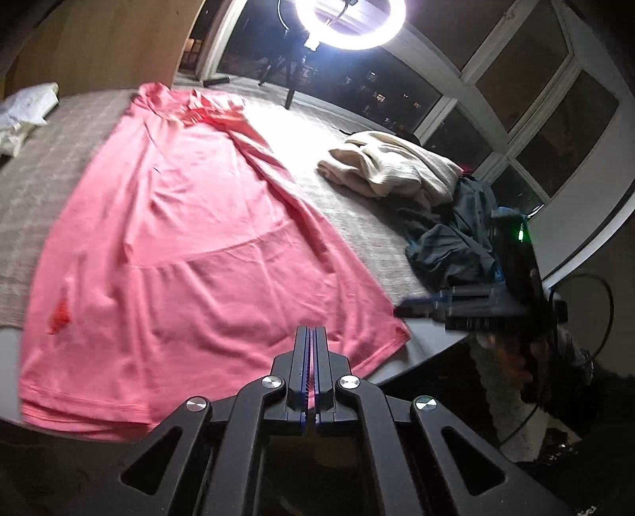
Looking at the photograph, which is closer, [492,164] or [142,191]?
[142,191]

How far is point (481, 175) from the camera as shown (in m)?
1.205

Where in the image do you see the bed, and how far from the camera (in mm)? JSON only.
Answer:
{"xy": [349, 222], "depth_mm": 324}

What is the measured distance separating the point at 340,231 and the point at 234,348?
19.7 cm

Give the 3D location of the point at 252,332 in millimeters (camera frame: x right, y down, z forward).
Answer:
(-47, 49, 179)

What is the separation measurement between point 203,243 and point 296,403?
173 mm

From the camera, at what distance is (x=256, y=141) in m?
0.338

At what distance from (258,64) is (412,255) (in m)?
0.673

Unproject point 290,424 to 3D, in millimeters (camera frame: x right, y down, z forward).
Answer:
(-7, 48, 64)

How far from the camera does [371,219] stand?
0.353 m

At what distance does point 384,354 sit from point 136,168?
33.0 cm

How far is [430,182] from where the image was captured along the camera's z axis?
1.263ft

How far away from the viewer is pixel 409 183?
364 millimetres

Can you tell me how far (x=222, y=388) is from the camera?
145 millimetres

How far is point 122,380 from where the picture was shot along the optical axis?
0.363ft

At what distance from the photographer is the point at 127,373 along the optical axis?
11.5 cm

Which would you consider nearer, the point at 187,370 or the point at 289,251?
the point at 187,370

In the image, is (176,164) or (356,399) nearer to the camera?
(356,399)
